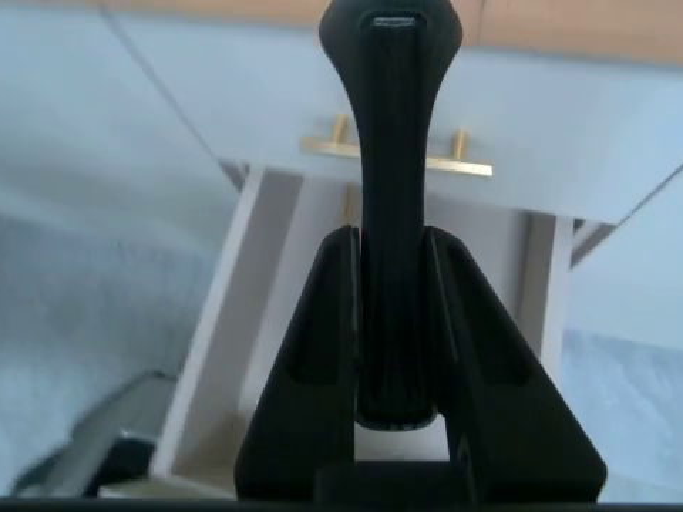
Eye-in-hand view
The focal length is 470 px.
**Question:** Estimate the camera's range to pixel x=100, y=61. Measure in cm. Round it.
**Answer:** 36 cm

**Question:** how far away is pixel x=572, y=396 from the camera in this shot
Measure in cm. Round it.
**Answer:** 85 cm

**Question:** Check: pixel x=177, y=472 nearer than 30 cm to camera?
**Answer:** nope

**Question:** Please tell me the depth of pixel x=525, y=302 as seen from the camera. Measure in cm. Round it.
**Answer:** 53 cm

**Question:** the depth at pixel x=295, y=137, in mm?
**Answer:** 411 mm

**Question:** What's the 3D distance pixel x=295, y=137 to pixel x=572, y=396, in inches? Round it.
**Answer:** 29 in

